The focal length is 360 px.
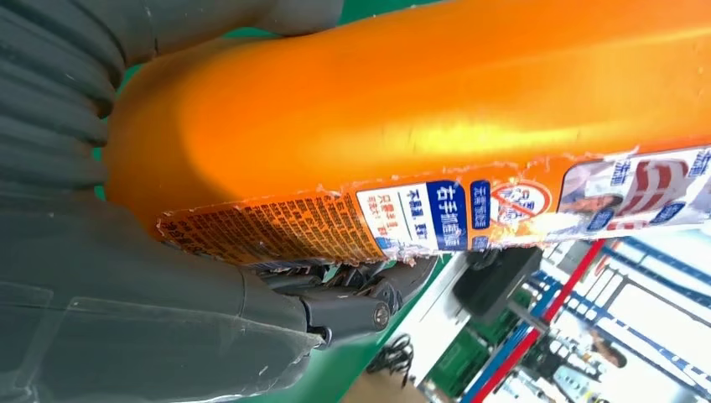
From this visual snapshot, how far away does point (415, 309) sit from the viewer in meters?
0.796

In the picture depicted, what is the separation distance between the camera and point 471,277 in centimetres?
87.4
